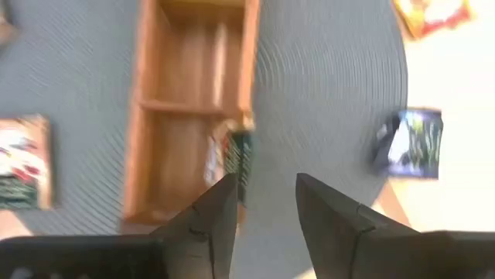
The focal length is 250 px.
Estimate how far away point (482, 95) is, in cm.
23.0
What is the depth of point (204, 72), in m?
0.208
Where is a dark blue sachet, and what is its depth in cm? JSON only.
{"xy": [409, 143], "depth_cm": 21.2}
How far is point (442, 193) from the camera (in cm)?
22.8
